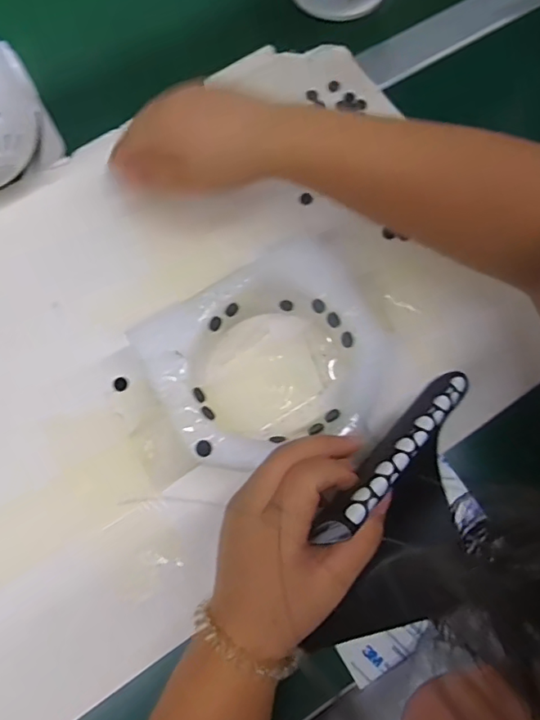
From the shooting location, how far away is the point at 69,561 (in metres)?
0.341

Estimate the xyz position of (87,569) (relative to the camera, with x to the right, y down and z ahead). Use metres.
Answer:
(-0.116, 0.134, 0.340)

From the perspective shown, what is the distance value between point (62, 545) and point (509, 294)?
0.329 meters

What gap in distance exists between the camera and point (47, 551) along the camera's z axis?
0.343 m

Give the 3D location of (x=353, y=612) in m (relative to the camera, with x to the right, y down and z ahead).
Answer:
(0.051, 0.155, 0.329)

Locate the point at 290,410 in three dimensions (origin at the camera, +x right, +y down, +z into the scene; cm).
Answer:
(1.4, 3.5, 36.8)

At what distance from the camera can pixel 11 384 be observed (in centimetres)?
37.9

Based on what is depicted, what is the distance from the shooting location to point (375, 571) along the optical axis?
33.5 centimetres

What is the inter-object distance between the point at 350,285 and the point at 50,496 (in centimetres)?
24.3

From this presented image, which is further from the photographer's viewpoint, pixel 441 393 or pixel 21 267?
pixel 21 267

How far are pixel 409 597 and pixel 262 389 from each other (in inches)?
6.34

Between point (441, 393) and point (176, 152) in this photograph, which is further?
point (176, 152)

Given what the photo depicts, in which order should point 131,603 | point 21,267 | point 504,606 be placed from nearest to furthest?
point 504,606
point 131,603
point 21,267

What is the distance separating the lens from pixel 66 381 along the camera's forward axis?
375 millimetres

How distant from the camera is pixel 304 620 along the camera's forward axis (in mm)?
256

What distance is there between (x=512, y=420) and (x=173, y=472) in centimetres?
24.6

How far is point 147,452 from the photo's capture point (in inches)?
13.95

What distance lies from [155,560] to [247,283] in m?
0.187

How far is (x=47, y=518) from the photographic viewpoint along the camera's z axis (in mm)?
350

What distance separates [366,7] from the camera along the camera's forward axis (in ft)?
1.547

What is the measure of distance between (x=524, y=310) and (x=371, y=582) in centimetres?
19.7

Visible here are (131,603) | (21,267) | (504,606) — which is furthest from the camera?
(21,267)

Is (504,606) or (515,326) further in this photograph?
(515,326)
